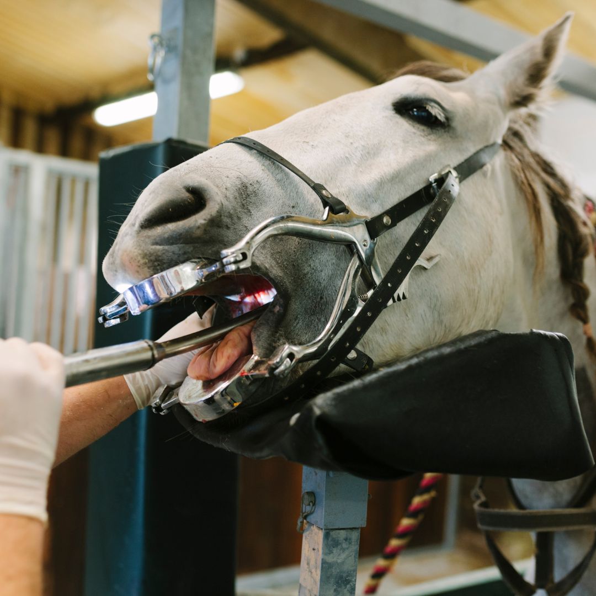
The estimated width of the metal dental tool at pixel [143, 352] is 29 millimeters.
Between the white latex glove at pixel [168, 365] and the metal dental tool at pixel [143, 352], the one lying at greater depth is the white latex glove.
distance from the white latex glove at pixel [168, 365] to the metal dental tool at pixel [143, 352] is roughly 307 millimeters
